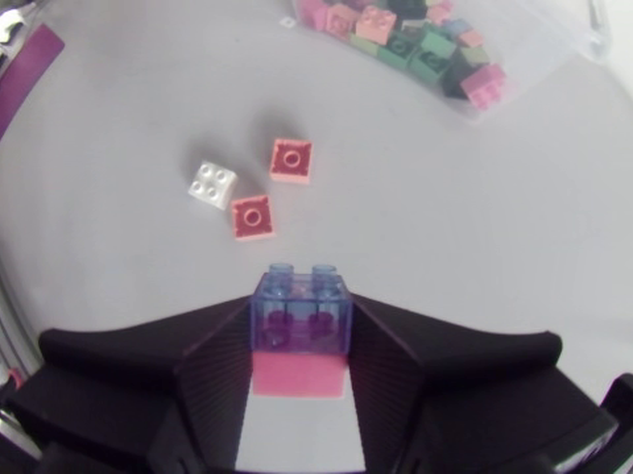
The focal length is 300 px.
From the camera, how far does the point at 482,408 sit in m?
0.037

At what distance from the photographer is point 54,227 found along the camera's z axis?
0.256 metres

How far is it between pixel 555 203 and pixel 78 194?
1.730ft

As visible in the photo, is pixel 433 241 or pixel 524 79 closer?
pixel 524 79

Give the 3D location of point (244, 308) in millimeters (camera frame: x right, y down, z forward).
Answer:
(-20, 21, 82)

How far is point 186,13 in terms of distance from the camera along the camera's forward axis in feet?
0.940

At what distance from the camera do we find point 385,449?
5.6cm

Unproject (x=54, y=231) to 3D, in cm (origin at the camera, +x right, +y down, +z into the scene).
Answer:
(-31.0, -0.2, 25.6)

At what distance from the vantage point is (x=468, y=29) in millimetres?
153

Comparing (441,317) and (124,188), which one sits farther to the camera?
(124,188)

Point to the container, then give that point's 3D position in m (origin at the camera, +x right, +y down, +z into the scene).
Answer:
(514, 59), at (0.141, -0.121, 0.148)

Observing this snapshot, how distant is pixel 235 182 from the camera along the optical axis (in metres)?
0.250

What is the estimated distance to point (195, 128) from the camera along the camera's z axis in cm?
26.3

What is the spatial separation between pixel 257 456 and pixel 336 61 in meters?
0.397

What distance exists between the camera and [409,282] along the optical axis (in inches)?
9.48

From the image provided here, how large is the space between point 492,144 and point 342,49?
183mm

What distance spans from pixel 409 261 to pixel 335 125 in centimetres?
13.7

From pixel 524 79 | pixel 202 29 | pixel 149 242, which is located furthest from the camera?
pixel 202 29
